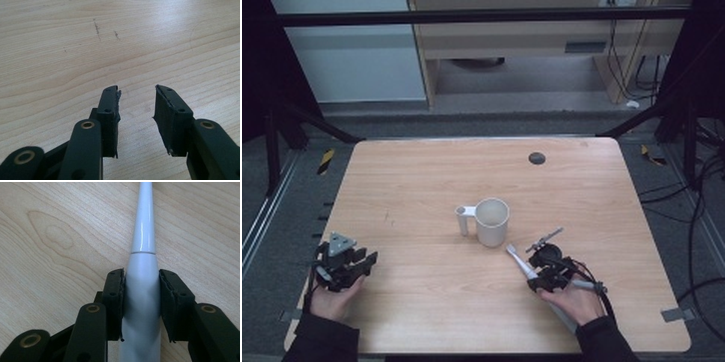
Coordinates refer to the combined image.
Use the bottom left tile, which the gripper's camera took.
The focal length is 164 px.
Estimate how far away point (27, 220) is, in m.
0.12
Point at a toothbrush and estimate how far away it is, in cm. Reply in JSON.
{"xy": [141, 291], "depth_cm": 8.2}
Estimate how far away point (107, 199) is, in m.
0.12
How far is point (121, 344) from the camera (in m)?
0.08
